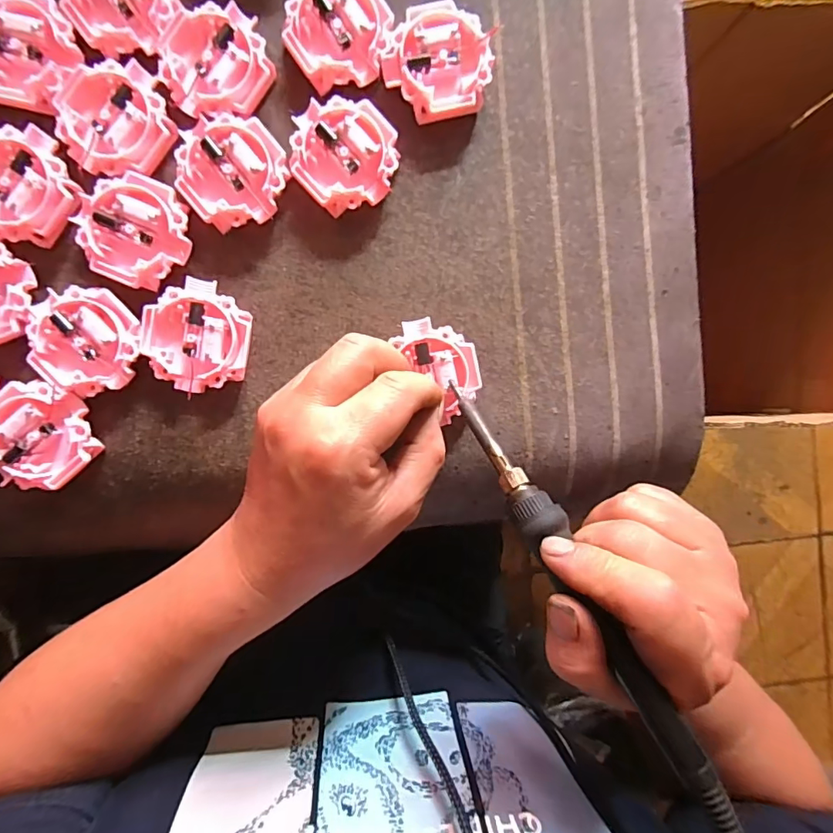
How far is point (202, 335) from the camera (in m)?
0.241
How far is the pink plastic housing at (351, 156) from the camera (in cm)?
24.7
